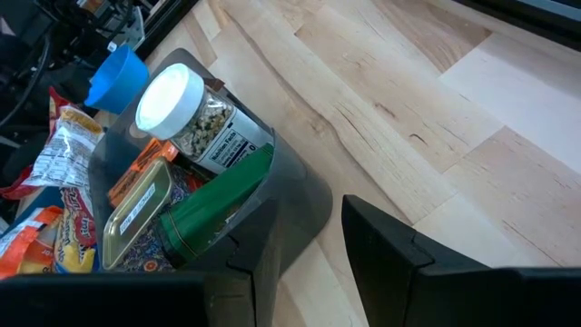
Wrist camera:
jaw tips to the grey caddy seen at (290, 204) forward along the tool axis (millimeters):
48
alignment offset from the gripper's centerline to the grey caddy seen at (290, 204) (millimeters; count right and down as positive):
[-10, 23]
